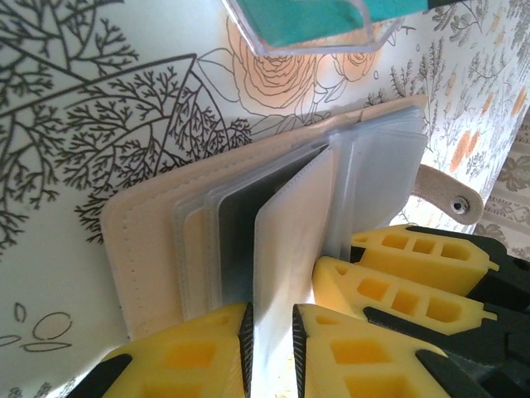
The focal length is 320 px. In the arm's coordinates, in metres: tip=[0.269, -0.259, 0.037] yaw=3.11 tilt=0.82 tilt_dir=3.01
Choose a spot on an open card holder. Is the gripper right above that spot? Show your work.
Open card holder: at (141, 240)
Going straight down, the gripper lands at: (240, 293)
Offset right in the picture ≈ -0.025 m
Offset up in the picture ≈ 0.032 m
Picture right, in the arm's axes = (cos(yaw), sin(yaw)) = (cos(3.11), sin(3.11)) = (-1.000, 0.032)
Picture up, in the arm's axes = (-sin(yaw), cos(yaw)) = (-0.032, -1.000)
Move = offset right * picture right + offset up * picture up = -0.025 * (-1.000, 0.032) + 0.032 * (-0.032, -1.000) = (0.024, -0.033) m
Goal = tip + move = (0.269, -0.259) + (0.024, -0.033) = (0.293, -0.292) m
Length of the move = sqrt(0.024^2 + (-0.033)^2) = 0.041 m
Lined up (within 0.02 m)? 0.041 >= 0.02, so no
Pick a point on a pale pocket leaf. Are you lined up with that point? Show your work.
Pale pocket leaf: at (290, 225)
Going straight down, the gripper lands at: (240, 293)
Offset right in the picture ≈ 0.019 m
Offset up in the picture ≈ 0.018 m
Picture right, in the arm's axes = (cos(yaw), sin(yaw)) = (cos(3.11), sin(3.11)) = (-1.000, 0.032)
Picture up, in the arm's axes = (-sin(yaw), cos(yaw)) = (-0.032, -1.000)
Move = offset right * picture right + offset up * picture up = 0.019 * (-1.000, 0.032) + 0.018 * (-0.032, -1.000) = (-0.020, -0.017) m
Goal = tip + move = (0.269, -0.259) + (-0.020, -0.017) = (0.249, -0.276) m
Length of the move = sqrt((-0.020)^2 + (-0.017)^2) = 0.026 m
Lined up (within 0.02 m)? 0.026 >= 0.02, so no
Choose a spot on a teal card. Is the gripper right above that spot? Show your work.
Teal card: at (315, 16)
Going straight down, the gripper lands at: (240, 293)
Offset right in the picture ≈ 0.017 m
Offset up in the picture ≈ 0.076 m
Picture right, in the arm's axes = (cos(yaw), sin(yaw)) = (cos(3.11), sin(3.11)) = (-1.000, 0.032)
Picture up, in the arm's axes = (-sin(yaw), cos(yaw)) = (-0.032, -1.000)
Move = offset right * picture right + offset up * picture up = 0.017 * (-1.000, 0.032) + 0.076 * (-0.032, -1.000) = (-0.019, -0.075) m
Goal = tip + move = (0.269, -0.259) + (-0.019, -0.075) = (0.250, -0.334) m
Length of the move = sqrt((-0.019)^2 + (-0.075)^2) = 0.077 m
Lined up (within 0.02 m)? 0.077 >= 0.02, so no
